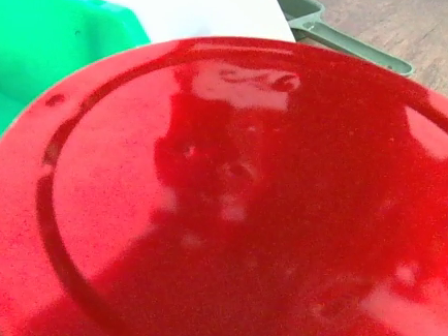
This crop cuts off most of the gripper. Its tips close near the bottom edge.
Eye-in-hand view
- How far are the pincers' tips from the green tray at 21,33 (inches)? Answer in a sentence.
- The green tray at 21,33 is located 7.4 inches from the end effector's fingertips.
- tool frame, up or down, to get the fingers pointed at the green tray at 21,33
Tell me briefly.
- Shift up.
